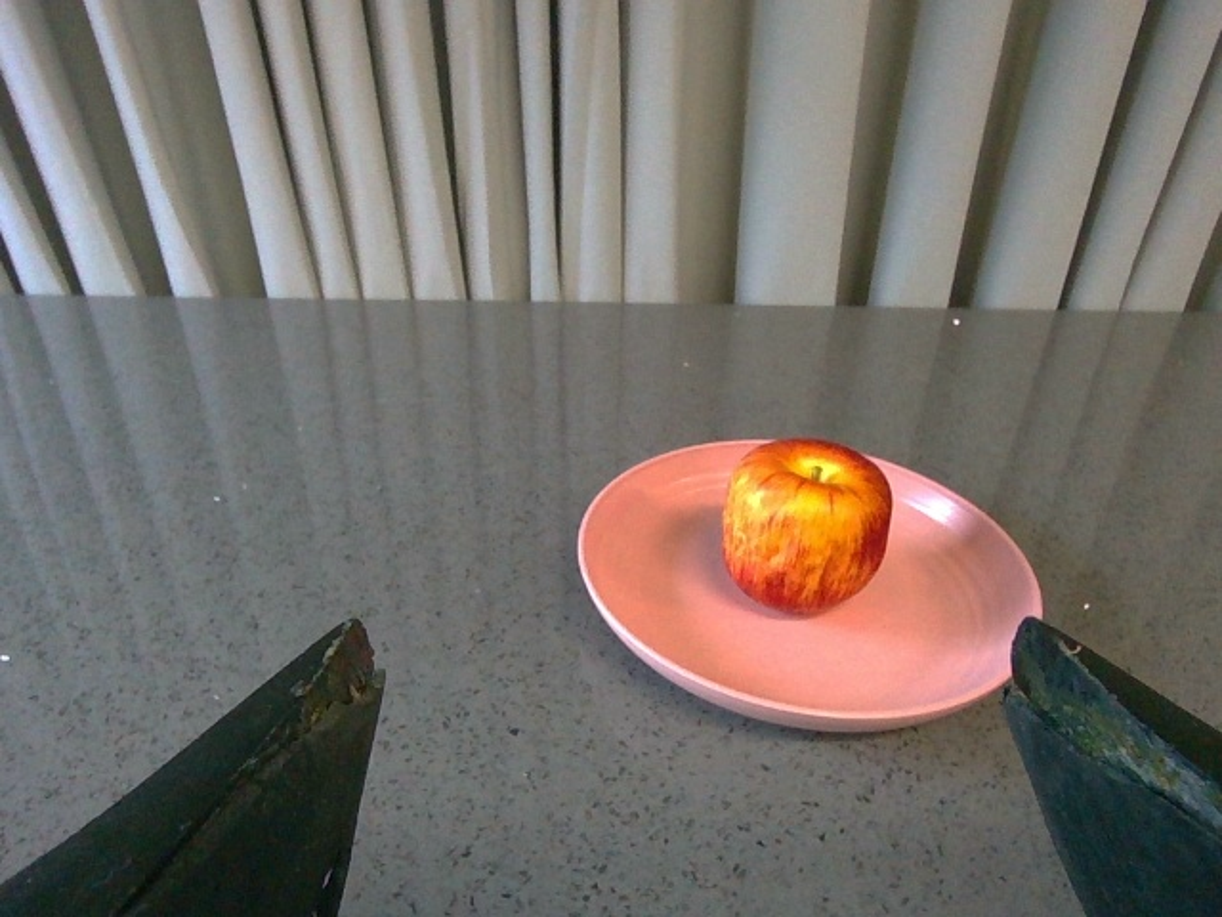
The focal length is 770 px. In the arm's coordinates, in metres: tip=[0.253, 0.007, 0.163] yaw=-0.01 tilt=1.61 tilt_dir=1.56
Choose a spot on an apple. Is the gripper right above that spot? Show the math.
Apple: pixel (806, 524)
Spot straight below the gripper: below the picture
Gap right in the picture ≈ 0.069 m
Gap up in the picture ≈ 0.168 m
Picture right, in the arm's axes = (cos(yaw), sin(yaw)) = (cos(-0.01), sin(-0.01)) = (1.000, -0.010)
Picture up, in the arm's axes = (-sin(yaw), cos(yaw)) = (0.010, 1.000)
Move = gap right * picture right + gap up * picture up = 0.069 * (1.000, -0.010) + 0.168 * (0.010, 1.000) = (0.071, 0.167) m
Goal = tip + move = (0.253, 0.007) + (0.071, 0.167) = (0.324, 0.174) m
Distance to move = sqrt(0.071^2 + 0.167^2) = 0.181 m
Lined up (within 0.02 m)? 0.181 >= 0.02, so no
